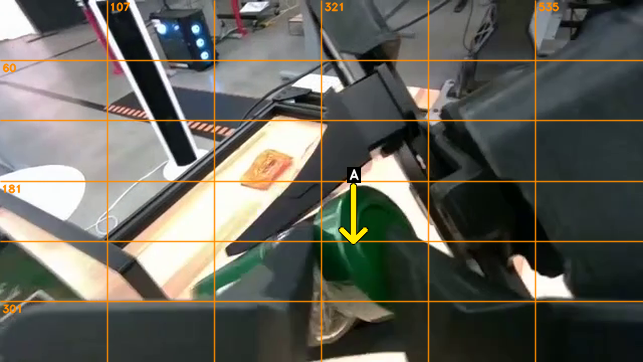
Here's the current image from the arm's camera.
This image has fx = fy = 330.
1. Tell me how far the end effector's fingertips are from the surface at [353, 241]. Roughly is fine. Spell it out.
Two centimetres.
